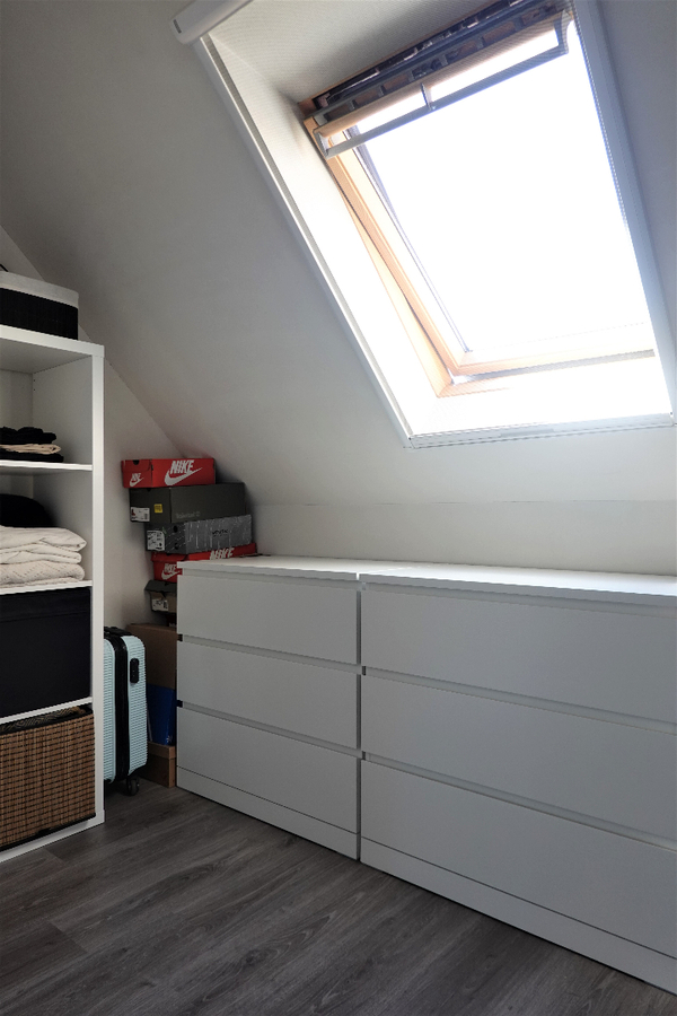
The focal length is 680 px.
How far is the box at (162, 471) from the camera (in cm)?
263.7
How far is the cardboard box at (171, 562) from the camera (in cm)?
261.6
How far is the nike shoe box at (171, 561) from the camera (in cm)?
261.6
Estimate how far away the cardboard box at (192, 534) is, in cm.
264.5
